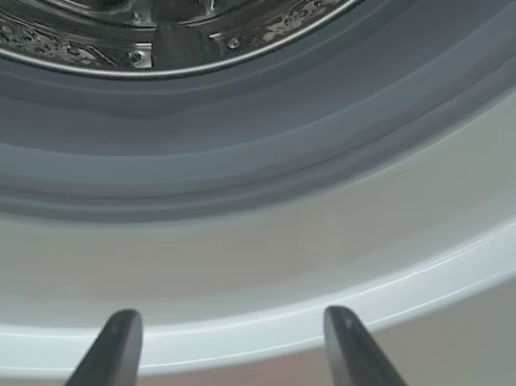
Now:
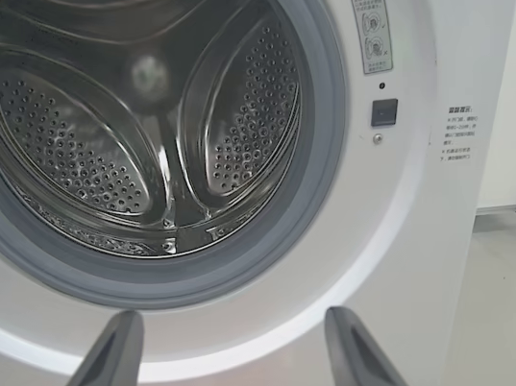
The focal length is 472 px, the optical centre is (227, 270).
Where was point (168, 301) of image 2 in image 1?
[141, 206]
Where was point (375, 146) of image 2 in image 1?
out of view
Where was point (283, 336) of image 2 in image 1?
[396, 297]
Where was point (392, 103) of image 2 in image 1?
out of view
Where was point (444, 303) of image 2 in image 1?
out of view
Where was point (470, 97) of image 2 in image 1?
out of view
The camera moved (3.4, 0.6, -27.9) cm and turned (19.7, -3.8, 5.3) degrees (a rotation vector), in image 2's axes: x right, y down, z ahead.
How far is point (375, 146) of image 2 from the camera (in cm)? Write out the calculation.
Match in image 1: out of view, so can't triangulate
Depth by eye ≈ 39.3 cm
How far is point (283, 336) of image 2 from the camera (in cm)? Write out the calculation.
Match in image 1: (396, 297)
Lens distortion: small
Corrected for the turn = (396, 297) rotated by (-19.7, 3.8, -5.3) degrees = (458, 453)
Disparity in x = 458 - 283 = 175 px
Pixels from centre = 458 - 227 = 231 px
Depth = (focal length × move right - pixels from centre × move ahead) / disparity = (472 × 3.4 - 231 × (-27.9)) / 175 = (1604.8 - (-6444.9)) / 175 = 8049.7 / 175 = 46.0 cm
